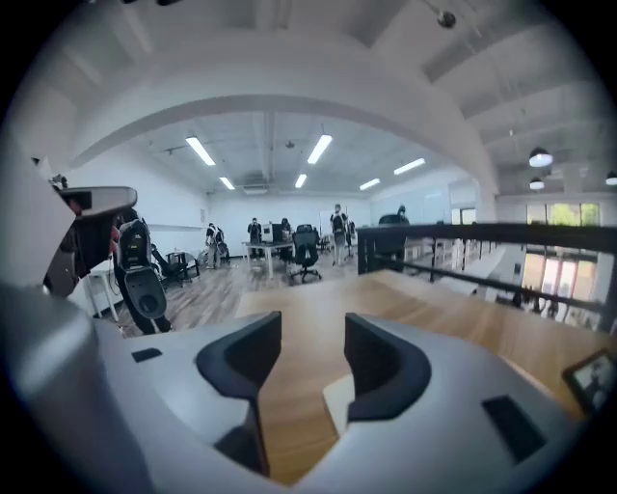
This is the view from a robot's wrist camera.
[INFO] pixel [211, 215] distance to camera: 5113 mm.
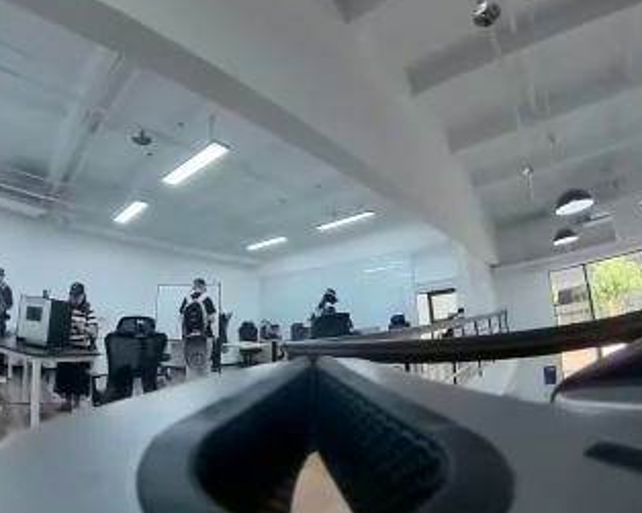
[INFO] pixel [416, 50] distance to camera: 2777 mm.
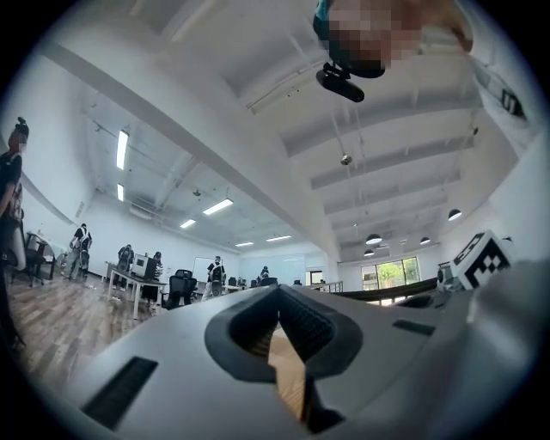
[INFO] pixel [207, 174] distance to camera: 3084 mm.
